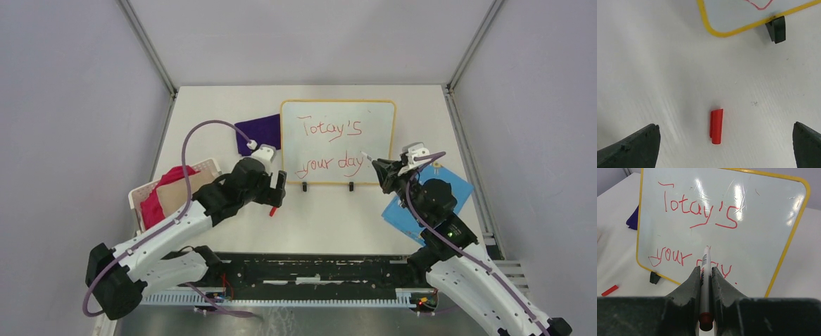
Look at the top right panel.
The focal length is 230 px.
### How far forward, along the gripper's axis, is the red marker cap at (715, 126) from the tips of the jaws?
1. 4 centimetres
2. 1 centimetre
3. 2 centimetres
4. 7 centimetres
4

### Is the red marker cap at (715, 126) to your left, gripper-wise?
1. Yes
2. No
1

